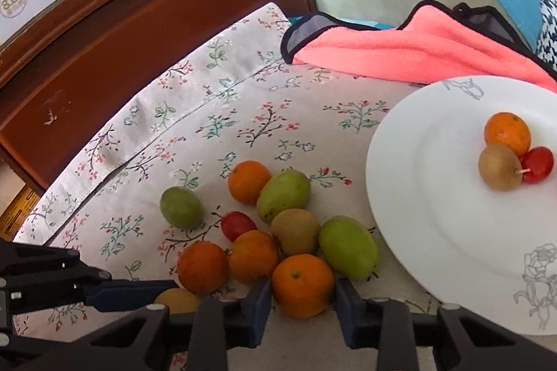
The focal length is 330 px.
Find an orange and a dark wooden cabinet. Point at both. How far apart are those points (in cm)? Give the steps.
Orange: pixel (302, 285), depth ~ 13.9 cm
Dark wooden cabinet: pixel (107, 57), depth ~ 27.3 cm
Gap in the image plane ~ 27.7 cm
Depth gap = 27.3 - 13.9 = 13.4 cm
Straight-line distance = sqrt(gap in the image plane**2 + depth gap**2) = sqrt(27.7**2 + 13.4**2) = 30.8 cm
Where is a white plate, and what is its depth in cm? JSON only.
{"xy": [460, 264], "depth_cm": 15.5}
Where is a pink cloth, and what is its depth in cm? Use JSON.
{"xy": [420, 53], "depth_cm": 25.3}
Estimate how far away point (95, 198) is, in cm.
28.2
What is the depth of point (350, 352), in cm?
15.1
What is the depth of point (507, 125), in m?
0.174
